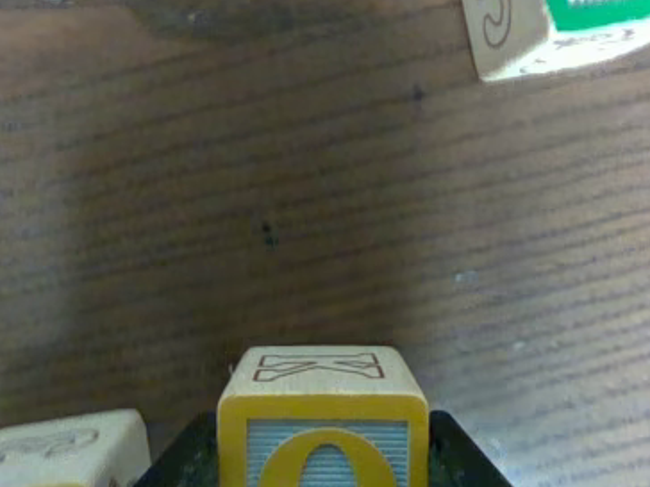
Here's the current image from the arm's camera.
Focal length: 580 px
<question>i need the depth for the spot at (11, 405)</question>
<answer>0.108 m</answer>
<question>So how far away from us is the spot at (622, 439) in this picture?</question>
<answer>0.117 m</answer>
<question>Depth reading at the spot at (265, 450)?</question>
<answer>0.080 m</answer>
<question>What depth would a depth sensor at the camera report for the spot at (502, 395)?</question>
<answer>0.115 m</answer>
